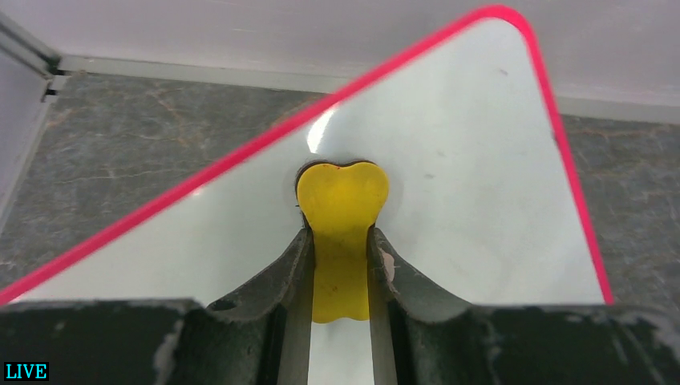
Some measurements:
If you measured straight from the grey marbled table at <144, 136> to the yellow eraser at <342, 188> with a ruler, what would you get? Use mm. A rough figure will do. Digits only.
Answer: 344
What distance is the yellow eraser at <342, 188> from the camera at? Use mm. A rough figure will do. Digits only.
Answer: 138
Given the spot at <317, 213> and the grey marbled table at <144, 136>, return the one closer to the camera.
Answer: spot at <317, 213>
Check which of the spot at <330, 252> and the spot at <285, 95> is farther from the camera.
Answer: spot at <285, 95>
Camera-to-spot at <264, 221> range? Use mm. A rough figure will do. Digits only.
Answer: 149
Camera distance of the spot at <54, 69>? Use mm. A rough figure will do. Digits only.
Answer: 456
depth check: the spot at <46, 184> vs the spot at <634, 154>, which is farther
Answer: spot at <46, 184>
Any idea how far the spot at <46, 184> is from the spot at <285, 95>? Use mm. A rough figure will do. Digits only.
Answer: 288
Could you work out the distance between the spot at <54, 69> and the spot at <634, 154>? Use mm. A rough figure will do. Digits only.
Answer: 686
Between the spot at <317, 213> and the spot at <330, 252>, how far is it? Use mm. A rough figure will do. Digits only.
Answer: 17
